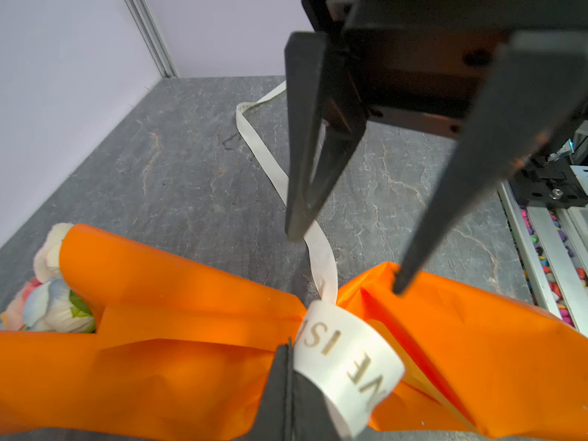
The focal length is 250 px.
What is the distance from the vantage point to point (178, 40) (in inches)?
24.78

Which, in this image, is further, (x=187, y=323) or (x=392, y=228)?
(x=392, y=228)

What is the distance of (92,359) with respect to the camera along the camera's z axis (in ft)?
0.541

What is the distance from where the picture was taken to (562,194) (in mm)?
306

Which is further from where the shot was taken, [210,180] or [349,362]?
[210,180]

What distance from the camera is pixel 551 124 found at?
0.203 ft

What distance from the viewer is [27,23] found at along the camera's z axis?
15.66 inches

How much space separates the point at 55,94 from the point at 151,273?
0.469 metres

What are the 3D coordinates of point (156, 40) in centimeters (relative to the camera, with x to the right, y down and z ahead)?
(-36.1, -44.0, 63.2)

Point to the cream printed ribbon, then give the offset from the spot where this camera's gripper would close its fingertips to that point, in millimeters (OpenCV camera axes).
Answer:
[347,359], offset (19, -10, -17)

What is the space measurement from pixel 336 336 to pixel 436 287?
0.534 ft

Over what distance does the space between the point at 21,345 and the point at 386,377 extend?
0.230m

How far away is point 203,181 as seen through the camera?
1.329 feet

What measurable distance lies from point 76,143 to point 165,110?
7.23 inches

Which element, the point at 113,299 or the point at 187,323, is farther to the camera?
the point at 113,299

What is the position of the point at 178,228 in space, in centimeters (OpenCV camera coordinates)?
(-16.8, 1.1, 35.5)

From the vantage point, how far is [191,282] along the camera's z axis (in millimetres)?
213

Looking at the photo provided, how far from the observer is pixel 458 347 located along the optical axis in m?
0.168
